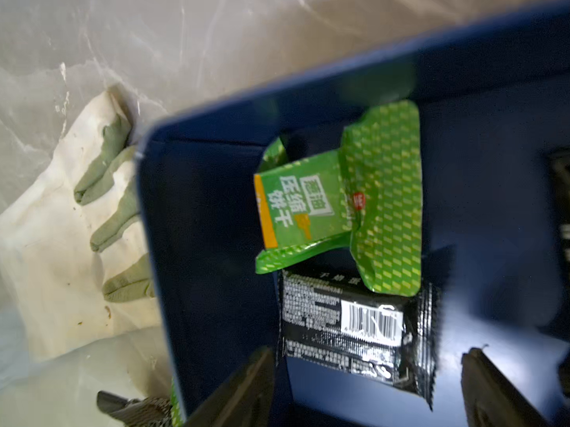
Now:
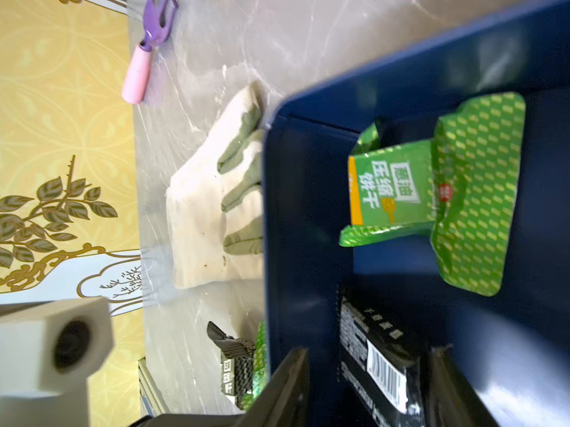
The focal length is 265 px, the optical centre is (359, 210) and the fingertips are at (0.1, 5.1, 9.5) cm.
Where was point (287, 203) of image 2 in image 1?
[183, 239]
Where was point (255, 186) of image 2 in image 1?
[137, 217]
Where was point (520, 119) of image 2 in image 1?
[416, 125]
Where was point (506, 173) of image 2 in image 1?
[411, 175]
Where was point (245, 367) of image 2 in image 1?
out of view
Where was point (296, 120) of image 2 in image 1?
[178, 142]
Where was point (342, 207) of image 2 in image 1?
[254, 230]
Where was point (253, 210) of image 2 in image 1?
[139, 245]
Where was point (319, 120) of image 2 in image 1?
[211, 138]
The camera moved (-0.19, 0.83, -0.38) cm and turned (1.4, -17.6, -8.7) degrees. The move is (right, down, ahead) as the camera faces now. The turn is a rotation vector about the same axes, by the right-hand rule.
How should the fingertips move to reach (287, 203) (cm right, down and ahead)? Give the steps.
In image 1: (183, 239)
Lens distortion: small, but non-square pixels can throw off triangulation
Depth by eye ≈ 12.2 cm
Right of the camera = (x - centre x) · depth / focal length = (287 - 359) · 12.2 / 265 = -3.3 cm
Down from the camera = (y - centre y) · depth / focal length = (203 - 210) · 12.2 / 265 = -0.3 cm
From the fingertips = (right, down, depth) - fingertips = (-3.3, -0.3, 12.2) - (0.1, 5.1, 9.5) = (-3.4, -5.4, 2.7) cm
Between the fingers? no
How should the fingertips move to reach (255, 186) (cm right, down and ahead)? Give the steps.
In image 1: (137, 217)
Lens distortion: small, but non-square pixels can throw off triangulation
Depth by eye ≈ 20.6 cm
Right of the camera ≈ -8.1 cm
Down from the camera ≈ -1.7 cm
From the fingertips = (right, down, depth) - fingertips = (-8.1, -1.7, 20.6) - (0.1, 5.1, 9.5) = (-8.2, -6.8, 11.1) cm
Between the fingers? no
